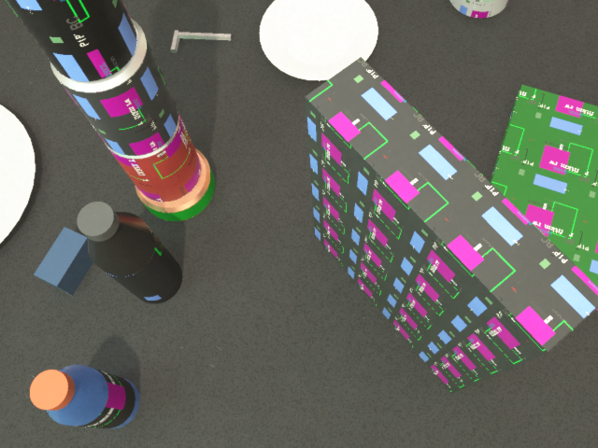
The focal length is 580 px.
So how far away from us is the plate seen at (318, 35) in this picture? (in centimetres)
approx. 73.9 cm

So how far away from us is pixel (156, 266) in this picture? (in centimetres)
approx. 55.1 cm

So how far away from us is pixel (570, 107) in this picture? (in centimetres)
approx. 67.4 cm

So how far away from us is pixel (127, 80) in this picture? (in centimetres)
approx. 43.4 cm

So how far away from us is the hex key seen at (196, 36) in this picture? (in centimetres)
approx. 74.5 cm

